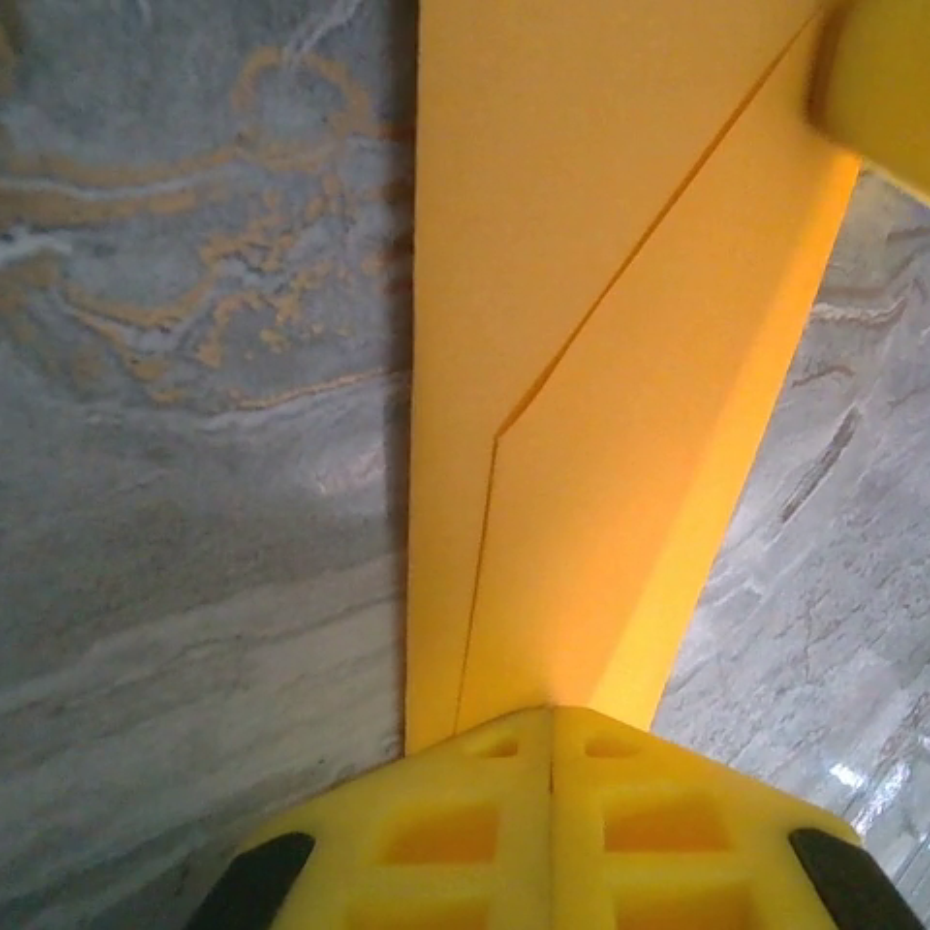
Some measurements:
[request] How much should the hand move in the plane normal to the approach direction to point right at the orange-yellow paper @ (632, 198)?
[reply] Right by 0.8 cm; up by 6.3 cm.
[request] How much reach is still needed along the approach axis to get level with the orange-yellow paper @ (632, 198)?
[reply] 0.8 cm.
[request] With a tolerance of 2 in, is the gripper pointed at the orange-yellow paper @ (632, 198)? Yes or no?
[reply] No.
